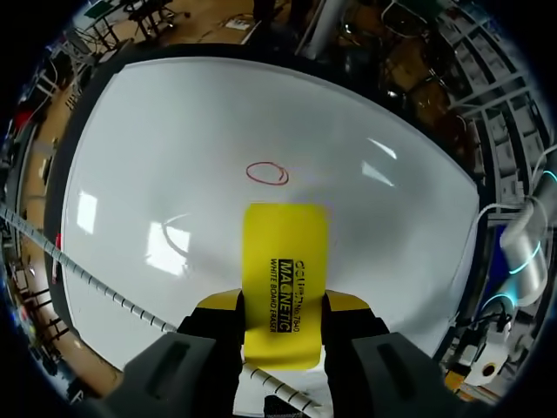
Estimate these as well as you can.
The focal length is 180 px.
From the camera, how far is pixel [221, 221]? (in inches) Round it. 7 inches
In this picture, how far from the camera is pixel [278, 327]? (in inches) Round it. 3 inches
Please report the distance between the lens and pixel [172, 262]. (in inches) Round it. 7 inches
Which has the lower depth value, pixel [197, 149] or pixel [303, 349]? pixel [303, 349]
